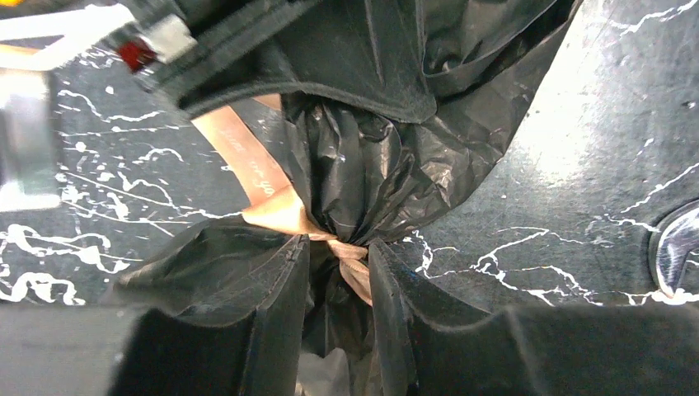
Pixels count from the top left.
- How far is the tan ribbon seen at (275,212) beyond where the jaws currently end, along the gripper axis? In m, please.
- About 0.018 metres
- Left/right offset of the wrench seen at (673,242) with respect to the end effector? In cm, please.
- 15.1 centimetres to the right
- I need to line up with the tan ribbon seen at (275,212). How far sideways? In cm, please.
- 2.8 centimetres to the left
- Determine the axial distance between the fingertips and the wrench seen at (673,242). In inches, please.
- About 0.2 inches
